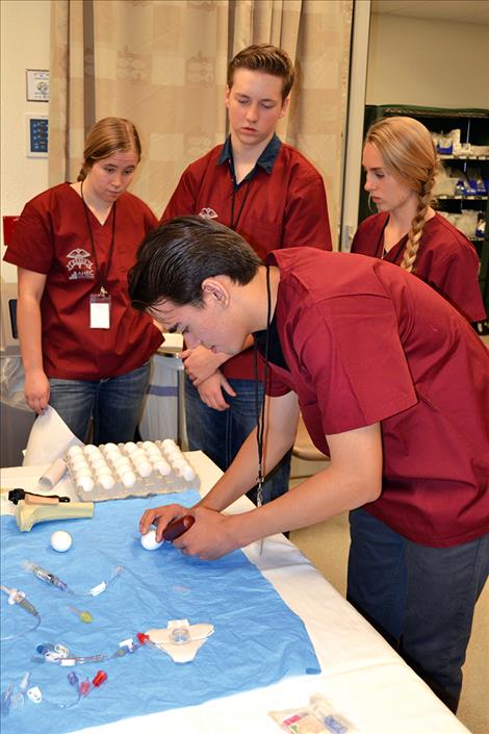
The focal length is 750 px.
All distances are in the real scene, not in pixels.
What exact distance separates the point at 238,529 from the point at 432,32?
5.37 m

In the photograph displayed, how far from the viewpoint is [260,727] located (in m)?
0.93

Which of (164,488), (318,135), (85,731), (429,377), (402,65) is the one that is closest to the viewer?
(85,731)

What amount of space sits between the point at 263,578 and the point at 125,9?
8.01 ft

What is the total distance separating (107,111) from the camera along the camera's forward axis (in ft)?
9.57

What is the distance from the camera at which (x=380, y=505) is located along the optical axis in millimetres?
1297

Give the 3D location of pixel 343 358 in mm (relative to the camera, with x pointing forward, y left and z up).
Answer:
(1022, -135, 11)

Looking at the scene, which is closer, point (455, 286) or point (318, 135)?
point (455, 286)

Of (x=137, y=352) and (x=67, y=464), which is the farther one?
(x=137, y=352)

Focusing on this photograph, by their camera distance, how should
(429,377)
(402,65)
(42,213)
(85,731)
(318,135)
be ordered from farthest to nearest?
1. (402,65)
2. (318,135)
3. (42,213)
4. (429,377)
5. (85,731)

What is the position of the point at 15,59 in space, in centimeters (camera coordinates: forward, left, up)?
(284, 87, 116)

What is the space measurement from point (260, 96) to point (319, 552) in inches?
63.7

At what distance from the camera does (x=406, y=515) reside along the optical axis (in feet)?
4.10

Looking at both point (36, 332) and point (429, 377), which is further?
point (36, 332)

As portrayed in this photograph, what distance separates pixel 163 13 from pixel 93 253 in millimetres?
1390

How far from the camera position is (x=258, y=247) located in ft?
6.17

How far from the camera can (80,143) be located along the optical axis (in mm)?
2883

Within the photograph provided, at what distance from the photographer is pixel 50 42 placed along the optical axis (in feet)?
9.30

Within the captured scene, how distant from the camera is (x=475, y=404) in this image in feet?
3.92

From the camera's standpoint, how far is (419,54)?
5672mm

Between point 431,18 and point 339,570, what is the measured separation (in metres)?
4.51

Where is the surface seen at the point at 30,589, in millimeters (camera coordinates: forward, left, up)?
(1211, 344, -358)

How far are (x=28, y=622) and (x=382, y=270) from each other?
76 cm
